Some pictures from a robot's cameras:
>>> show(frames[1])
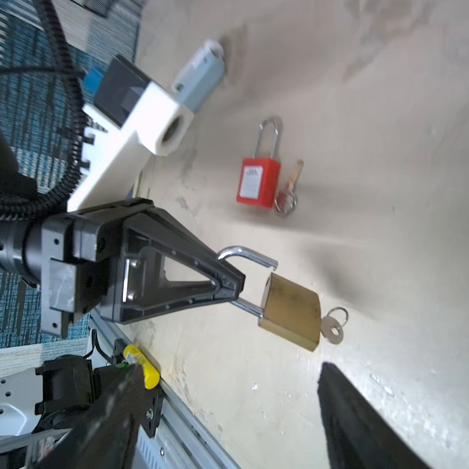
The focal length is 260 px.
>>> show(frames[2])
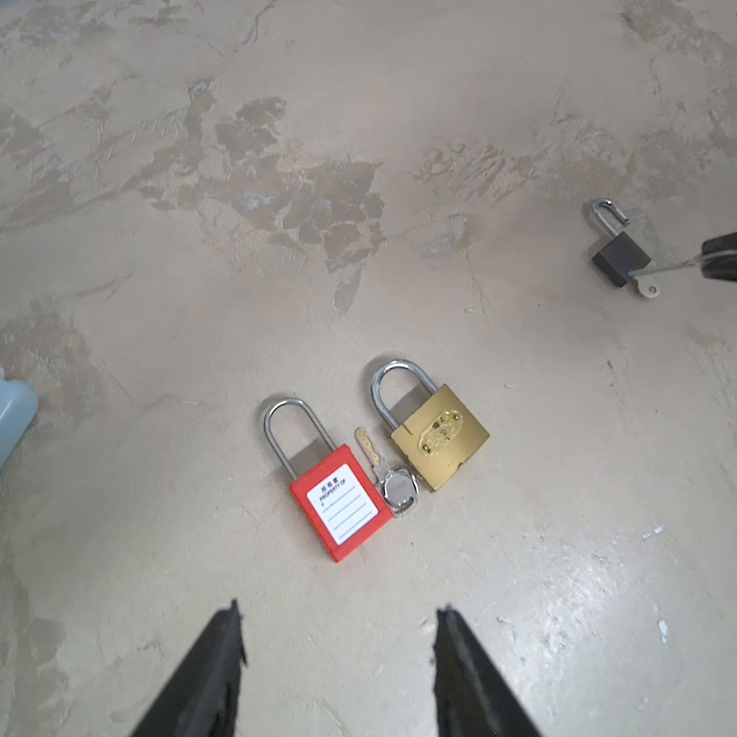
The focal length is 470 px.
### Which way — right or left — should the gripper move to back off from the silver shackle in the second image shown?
left

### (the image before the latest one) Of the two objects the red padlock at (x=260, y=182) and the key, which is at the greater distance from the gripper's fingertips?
the red padlock

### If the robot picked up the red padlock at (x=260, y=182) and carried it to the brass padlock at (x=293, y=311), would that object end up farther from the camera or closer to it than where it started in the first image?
closer

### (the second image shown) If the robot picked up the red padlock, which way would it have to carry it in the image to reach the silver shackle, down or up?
up

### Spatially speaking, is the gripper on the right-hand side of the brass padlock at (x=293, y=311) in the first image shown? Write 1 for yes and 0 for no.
0

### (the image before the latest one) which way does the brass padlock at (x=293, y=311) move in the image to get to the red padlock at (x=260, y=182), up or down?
up

